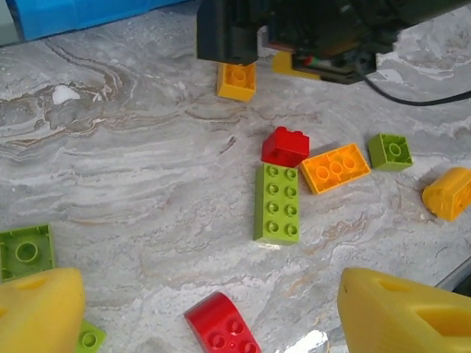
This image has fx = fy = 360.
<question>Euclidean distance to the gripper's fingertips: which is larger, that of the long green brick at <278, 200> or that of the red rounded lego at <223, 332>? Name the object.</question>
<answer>The long green brick.</answer>
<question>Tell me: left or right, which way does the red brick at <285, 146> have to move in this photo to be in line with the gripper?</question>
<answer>Left.</answer>
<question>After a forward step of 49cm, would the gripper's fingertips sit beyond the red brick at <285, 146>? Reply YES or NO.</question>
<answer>YES.</answer>
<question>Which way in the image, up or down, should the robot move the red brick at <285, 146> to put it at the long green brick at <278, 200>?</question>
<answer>Down.</answer>
